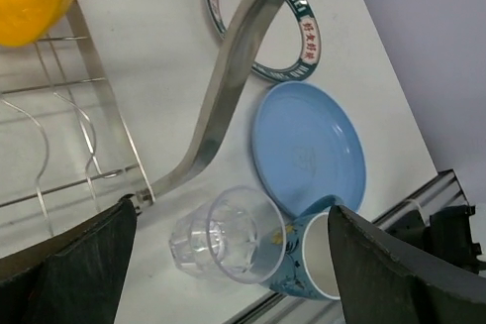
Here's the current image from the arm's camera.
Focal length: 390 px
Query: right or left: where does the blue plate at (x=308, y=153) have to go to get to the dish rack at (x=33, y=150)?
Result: Left.
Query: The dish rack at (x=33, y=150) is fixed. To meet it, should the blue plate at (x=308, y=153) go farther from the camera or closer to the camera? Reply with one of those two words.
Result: Closer.
